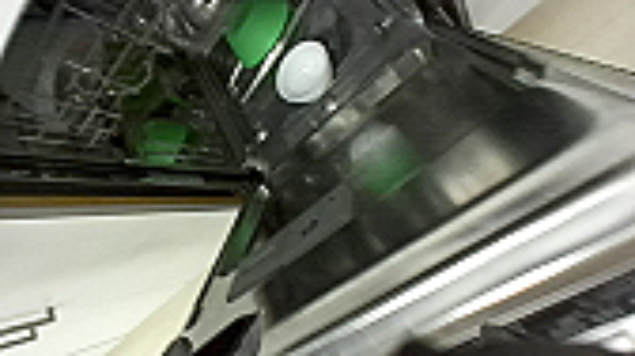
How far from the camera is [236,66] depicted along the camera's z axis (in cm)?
83.5

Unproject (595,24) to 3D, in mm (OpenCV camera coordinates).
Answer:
(611, -337, 747)

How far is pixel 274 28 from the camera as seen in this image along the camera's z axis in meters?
0.757

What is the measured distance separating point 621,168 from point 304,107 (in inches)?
24.00

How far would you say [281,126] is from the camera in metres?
0.770

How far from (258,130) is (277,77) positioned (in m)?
0.132

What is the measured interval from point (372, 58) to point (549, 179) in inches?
20.17

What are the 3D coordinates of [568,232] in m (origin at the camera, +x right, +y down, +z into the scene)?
(0.144, 0.031, 0.195)

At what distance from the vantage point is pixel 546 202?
8.04 inches

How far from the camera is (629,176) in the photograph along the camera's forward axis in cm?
18.1

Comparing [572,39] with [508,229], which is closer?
[508,229]

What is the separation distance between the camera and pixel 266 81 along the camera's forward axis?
0.809m

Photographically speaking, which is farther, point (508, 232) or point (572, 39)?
point (572, 39)

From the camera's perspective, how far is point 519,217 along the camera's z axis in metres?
0.209

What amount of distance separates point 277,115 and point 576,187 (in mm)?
653

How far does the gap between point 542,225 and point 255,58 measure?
71.5cm

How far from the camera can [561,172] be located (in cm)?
20.6

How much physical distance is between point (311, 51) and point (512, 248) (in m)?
0.628

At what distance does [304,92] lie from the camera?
2.434 ft

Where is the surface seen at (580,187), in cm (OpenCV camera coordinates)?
(15.1, 0.5, 19.5)
